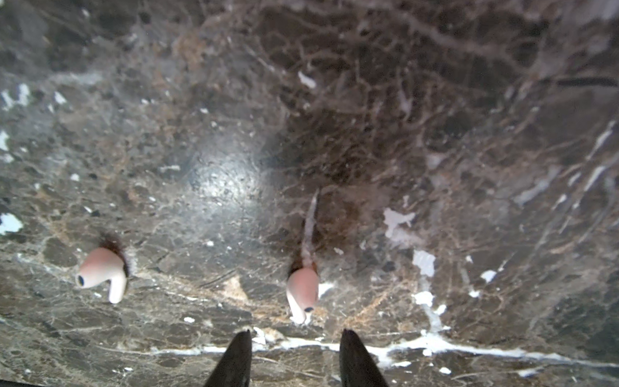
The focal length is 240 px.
Where along the depth axis is the desk at (438, 110), counting from the camera? In cm, please. A rough figure will do. Answer: 8 cm
Where along the depth axis is the spot at pixel (118, 84), counting from the camera? In cm, please. A rough figure will do. Answer: 8 cm
Where along the depth axis is the spot at pixel (317, 132), counting from the camera? In cm, please. A rough figure will do. Answer: 8 cm
Where along the depth axis is the spot at pixel (50, 294), counting from the camera? In cm, please. A rough figure will do. Answer: 12 cm
Where along the depth axis is the spot at pixel (92, 194), counting from the camera? In cm, please. A rough figure will do. Answer: 9 cm
